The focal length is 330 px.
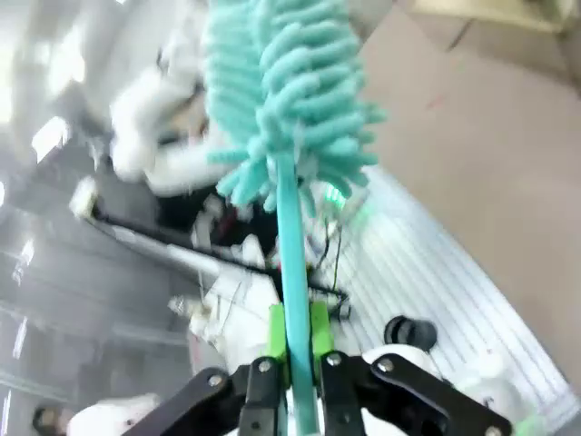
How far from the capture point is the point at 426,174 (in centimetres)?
68.9

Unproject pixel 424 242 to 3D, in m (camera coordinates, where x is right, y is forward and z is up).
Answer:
(0.315, 0.699, -0.032)

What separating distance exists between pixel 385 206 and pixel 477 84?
397 mm

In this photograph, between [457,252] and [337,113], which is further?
[457,252]

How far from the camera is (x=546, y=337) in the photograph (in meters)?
0.363

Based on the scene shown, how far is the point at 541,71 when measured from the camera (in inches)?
17.99

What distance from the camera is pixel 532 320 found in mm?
392

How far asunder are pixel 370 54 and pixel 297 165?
3.261ft

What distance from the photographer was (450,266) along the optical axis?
0.611 meters

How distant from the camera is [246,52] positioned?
14.1 cm

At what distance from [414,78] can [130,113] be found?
723mm

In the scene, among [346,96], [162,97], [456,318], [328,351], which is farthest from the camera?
[162,97]

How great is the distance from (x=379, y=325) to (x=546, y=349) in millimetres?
403

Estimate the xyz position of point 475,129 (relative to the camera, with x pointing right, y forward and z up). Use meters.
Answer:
(0.404, 0.598, 0.208)

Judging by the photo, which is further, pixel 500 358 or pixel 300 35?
pixel 500 358

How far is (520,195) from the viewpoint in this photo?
471 millimetres

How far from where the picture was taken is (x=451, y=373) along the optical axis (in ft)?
1.687
